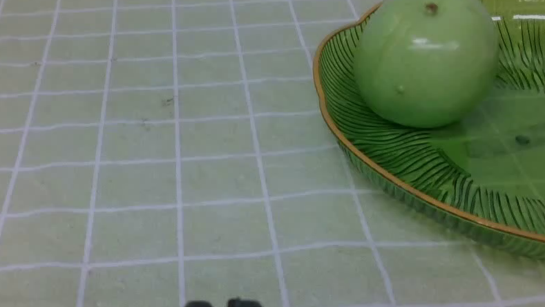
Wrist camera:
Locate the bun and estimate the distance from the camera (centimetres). Not in frame
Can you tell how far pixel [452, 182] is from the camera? 35.7 cm
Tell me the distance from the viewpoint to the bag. Not found
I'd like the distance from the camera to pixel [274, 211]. 33.7 cm
